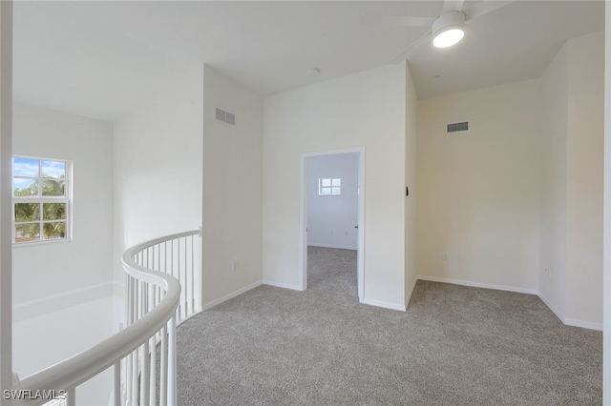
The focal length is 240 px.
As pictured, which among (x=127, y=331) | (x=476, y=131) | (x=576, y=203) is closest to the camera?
(x=127, y=331)

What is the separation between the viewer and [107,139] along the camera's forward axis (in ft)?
14.9

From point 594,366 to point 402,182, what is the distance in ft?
7.34

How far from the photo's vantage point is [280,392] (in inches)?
68.8

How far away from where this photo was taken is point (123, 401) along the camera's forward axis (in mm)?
1811

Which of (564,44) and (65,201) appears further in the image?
(65,201)

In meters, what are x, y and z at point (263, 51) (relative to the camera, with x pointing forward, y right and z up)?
(2.85, -0.50, 1.79)

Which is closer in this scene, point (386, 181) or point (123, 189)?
point (386, 181)

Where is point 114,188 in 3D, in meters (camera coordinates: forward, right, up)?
(4.52, -3.59, 0.28)

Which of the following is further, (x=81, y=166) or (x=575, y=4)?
(x=81, y=166)

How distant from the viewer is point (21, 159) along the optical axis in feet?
12.5

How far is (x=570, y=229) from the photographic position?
266 centimetres

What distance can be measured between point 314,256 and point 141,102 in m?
4.62

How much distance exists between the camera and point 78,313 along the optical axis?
4156 millimetres

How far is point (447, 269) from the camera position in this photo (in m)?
4.04

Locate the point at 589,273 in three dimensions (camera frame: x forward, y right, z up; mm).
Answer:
(2588, 3048, -753)

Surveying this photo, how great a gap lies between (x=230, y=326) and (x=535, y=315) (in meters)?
3.54

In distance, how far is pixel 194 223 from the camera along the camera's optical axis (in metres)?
3.14

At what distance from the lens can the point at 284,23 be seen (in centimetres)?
238

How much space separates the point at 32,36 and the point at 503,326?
5989 mm

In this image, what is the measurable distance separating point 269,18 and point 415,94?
103 inches

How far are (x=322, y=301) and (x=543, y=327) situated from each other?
2.43 m

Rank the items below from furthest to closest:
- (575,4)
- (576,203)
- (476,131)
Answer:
(476,131), (576,203), (575,4)
